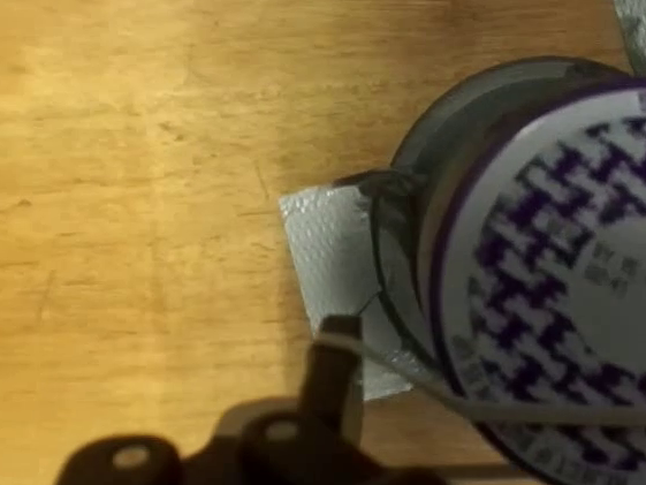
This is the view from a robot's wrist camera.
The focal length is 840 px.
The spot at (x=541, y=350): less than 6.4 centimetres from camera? No
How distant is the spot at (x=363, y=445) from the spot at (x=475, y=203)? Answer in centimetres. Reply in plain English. Straight-line distance, the spot at (x=475, y=203) to the spot at (x=363, y=445): 16.5 centimetres.
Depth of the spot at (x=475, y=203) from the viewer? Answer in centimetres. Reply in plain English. The distance from the camera to the spot at (x=475, y=203) is 12.6 centimetres.
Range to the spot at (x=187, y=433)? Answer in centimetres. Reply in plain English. Seen from the camera, the spot at (x=187, y=433) lies at a depth of 28.1 centimetres.
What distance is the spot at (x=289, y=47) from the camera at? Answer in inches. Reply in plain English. Seen from the camera, the spot at (x=289, y=47) lies at a depth of 10.4 inches.
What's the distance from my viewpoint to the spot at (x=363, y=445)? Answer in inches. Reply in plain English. From the lens, the spot at (x=363, y=445) is about 10.8 inches away.
